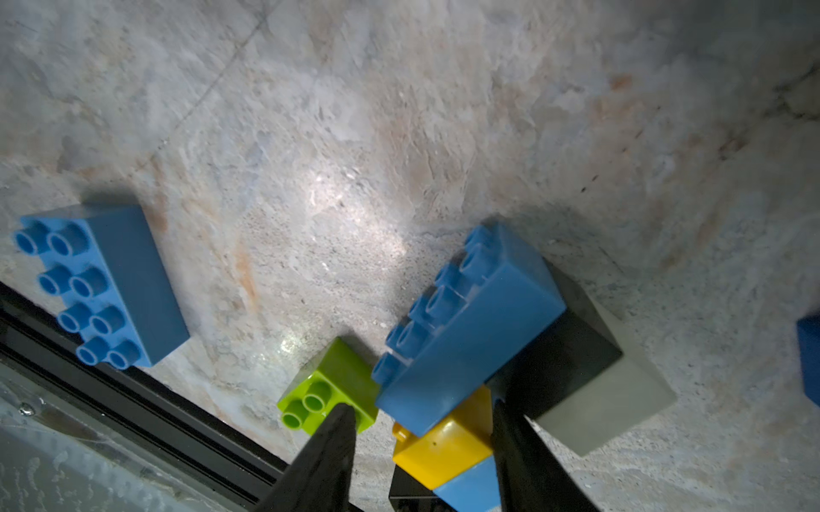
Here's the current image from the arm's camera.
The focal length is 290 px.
Should the end effector go left or right so it's aligned with the part-built giraffe at (470, 337)?
Answer: right
From fingertips to the yellow brick at (443, 443), what's the distance?
Answer: 1.8 centimeters
Which direction along the image's vertical axis must the gripper shift to point at the part-built giraffe at (470, 337)?
Answer: up
camera to the part-built giraffe at (470, 337) distance pls
Answer: 8.6 centimeters
